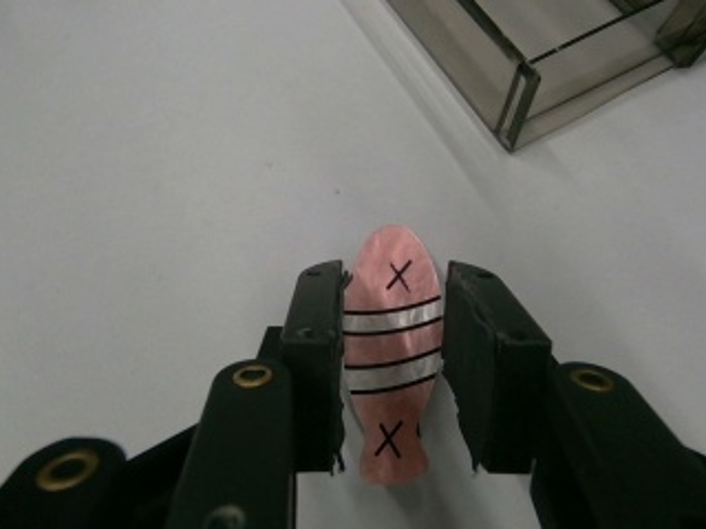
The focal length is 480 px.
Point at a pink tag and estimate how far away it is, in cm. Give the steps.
Location: (393, 303)
Edges: (393, 225), (393, 483)
Apparent span = 483 − 225 = 258 px
Actual span ≈ 5.0 cm
Depth = focal length × actual span / apparent span = 480 × 5.0 / 258 = 9.3 cm
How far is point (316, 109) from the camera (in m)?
0.149
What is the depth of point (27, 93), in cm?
15.7
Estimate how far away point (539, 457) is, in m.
0.069
